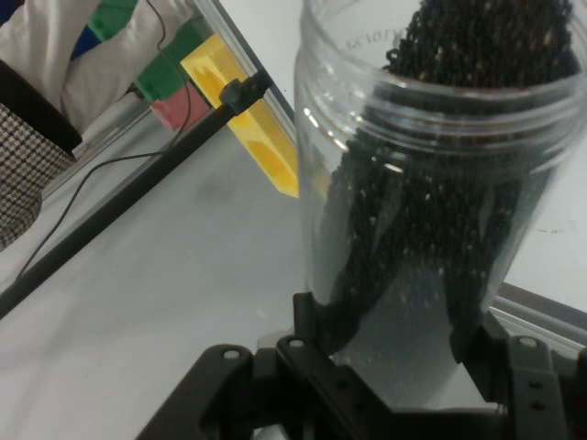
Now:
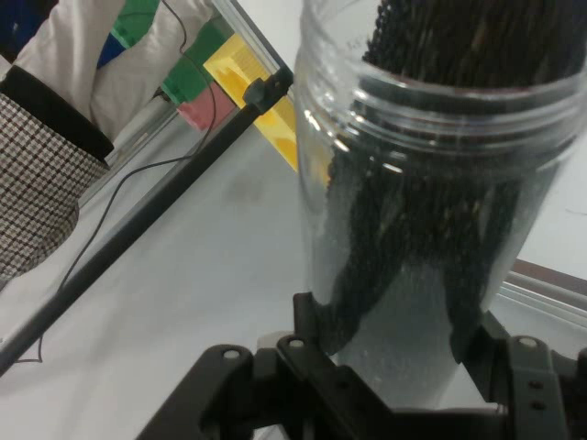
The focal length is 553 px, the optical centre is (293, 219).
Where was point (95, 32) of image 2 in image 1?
[72, 22]
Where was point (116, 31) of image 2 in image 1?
[92, 23]
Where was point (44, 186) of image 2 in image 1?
[7, 175]
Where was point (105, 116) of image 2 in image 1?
[75, 108]
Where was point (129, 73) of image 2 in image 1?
[104, 67]
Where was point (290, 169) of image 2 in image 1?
[262, 172]
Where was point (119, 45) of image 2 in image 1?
[95, 37]
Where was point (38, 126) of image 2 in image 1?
[5, 114]
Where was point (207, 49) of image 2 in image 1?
[185, 48]
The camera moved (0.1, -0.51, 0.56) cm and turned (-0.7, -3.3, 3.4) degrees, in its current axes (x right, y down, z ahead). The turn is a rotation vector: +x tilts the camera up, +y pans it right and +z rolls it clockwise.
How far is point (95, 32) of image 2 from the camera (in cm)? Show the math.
In image 1: (72, 22)
Lens distortion: small
Without the rotation = (72, 22) rotated by (0.7, 3.3, -3.4) degrees = (96, 31)
Parallax in x = 96 − 95 = 1 px, too small to triangulate
Depth by eye ≈ 183.7 cm
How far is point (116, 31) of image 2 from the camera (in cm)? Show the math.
In image 1: (92, 23)
Lens distortion: small
Without the rotation = (92, 23) rotated by (0.7, 3.3, -3.4) degrees = (115, 30)
Parallax in x = 115 − 116 = -1 px, too small to triangulate
Depth by eye ≈ 212.5 cm
